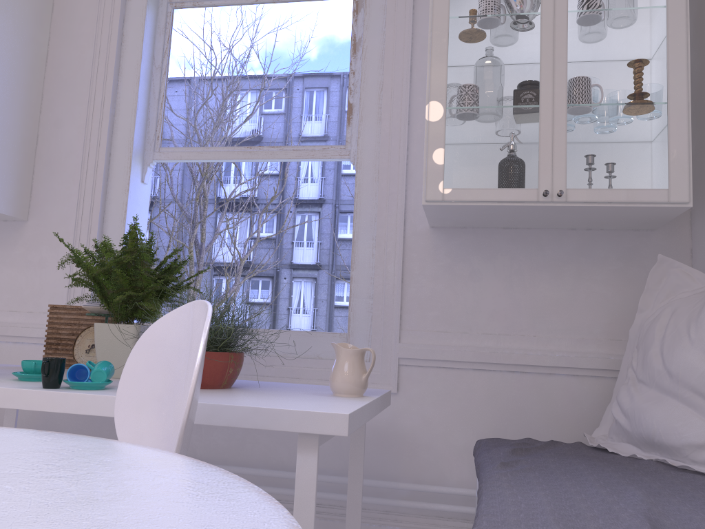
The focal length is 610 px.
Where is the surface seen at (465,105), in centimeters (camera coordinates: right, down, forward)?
(38, -53, 203)

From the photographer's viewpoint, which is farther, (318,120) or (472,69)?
(318,120)

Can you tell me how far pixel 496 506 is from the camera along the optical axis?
117 cm

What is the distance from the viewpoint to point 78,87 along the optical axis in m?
2.78

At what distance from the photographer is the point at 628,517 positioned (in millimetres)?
1100

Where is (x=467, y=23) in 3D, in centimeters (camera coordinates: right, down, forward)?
(39, -81, 206)

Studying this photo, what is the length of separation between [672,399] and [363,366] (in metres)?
0.89

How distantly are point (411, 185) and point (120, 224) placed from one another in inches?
51.0

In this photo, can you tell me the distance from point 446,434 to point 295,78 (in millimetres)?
1660

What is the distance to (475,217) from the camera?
7.14 feet

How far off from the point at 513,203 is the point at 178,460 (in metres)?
1.50

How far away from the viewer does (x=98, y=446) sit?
2.58 feet

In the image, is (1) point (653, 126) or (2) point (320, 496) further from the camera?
(2) point (320, 496)

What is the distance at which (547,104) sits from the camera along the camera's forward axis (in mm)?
1975

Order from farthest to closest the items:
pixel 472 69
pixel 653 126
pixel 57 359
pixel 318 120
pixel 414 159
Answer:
pixel 318 120 > pixel 414 159 > pixel 472 69 > pixel 653 126 > pixel 57 359

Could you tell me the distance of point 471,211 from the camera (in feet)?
6.82

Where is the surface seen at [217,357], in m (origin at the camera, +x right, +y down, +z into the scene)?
(-0.38, 0.26, 1.74)

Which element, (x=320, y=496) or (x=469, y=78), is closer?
(x=469, y=78)

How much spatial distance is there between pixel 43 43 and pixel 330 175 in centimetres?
344

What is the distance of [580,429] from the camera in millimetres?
2198

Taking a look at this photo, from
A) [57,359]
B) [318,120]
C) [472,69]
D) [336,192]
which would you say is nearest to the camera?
[57,359]

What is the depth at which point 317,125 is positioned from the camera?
8.86 feet

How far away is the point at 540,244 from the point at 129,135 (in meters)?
1.84
